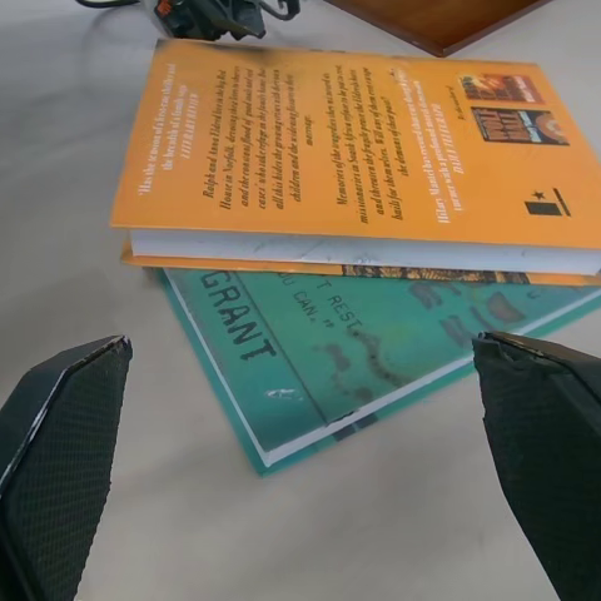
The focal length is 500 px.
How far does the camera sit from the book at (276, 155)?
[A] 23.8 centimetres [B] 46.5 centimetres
[A] 23.8 centimetres
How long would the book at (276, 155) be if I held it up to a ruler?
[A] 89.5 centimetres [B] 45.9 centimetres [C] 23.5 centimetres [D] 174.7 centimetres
[C] 23.5 centimetres
